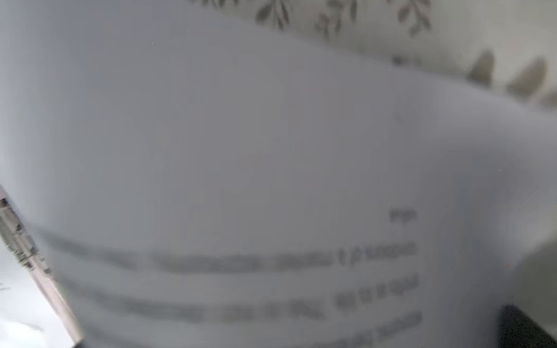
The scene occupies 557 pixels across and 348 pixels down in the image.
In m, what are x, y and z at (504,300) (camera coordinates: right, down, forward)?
(0.061, 0.031, 0.092)

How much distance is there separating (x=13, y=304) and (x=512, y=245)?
0.488 m

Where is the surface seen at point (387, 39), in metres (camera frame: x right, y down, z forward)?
(0.025, -0.029, 0.076)

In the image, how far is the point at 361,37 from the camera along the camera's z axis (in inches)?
3.14

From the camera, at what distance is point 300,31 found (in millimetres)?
89

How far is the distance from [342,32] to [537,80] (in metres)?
0.044

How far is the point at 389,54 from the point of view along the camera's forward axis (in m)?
0.078

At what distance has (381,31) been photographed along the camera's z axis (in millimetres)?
76

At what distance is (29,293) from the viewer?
0.413 m

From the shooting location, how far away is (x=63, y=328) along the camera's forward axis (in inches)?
16.92

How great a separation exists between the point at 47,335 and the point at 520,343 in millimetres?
481

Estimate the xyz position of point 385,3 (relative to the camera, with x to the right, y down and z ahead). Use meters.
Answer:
(0.024, -0.036, 0.072)

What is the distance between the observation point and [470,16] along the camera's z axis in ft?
0.209

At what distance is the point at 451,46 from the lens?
0.226ft

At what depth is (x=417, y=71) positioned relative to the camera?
0.076m
